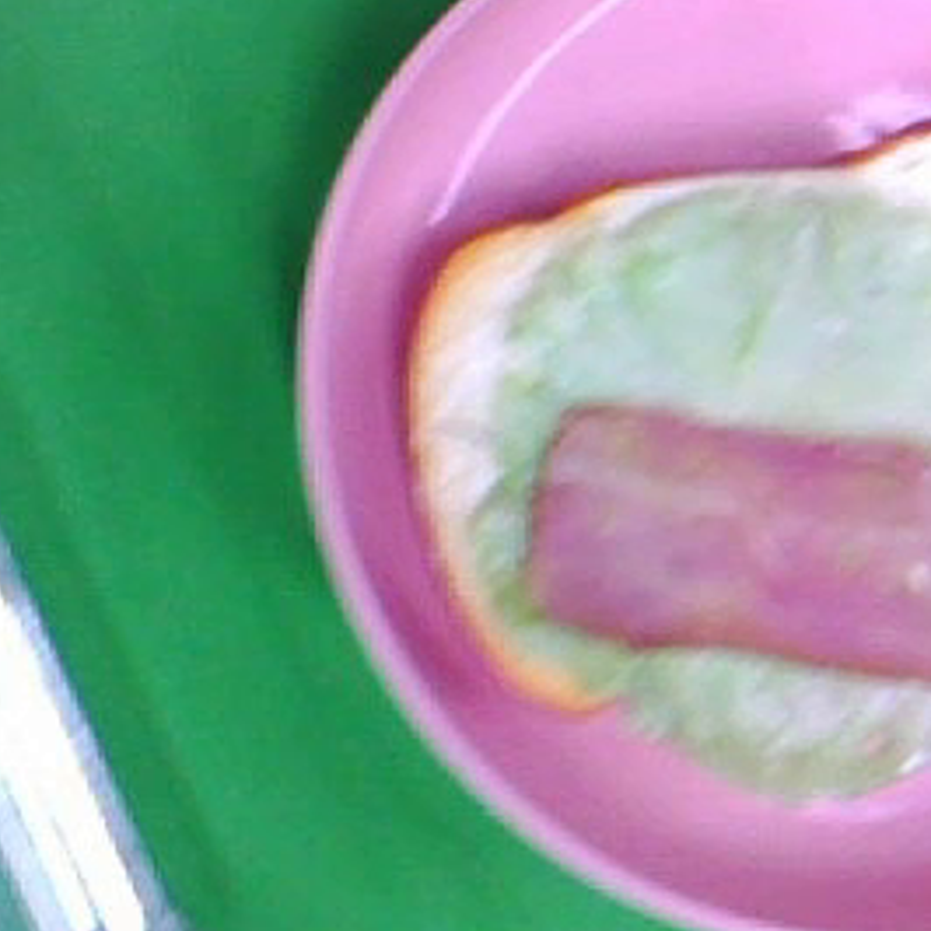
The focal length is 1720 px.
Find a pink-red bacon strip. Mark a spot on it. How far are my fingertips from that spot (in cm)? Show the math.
Where the fingertips would meet: pixel (384, 751), depth ≈ 12.1 cm
Pink-red bacon strip: pixel (876, 558), depth ≈ 32.6 cm
Ahead = object depth − fingertip depth = 32.6 − 12.1 = 20.5 cm
Right of the fingertips ≈ 9.2 cm
Down from the fingertips ≈ 1.7 cm
Total distance = √(ahead² + right² + down²) = √(20.5² + 9.2² + 1.7²) = 22.5 cm
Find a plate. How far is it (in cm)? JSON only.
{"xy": [754, 15], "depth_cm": 34.8}
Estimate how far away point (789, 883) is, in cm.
32.8
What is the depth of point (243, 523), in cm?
34.2
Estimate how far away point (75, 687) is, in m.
0.339
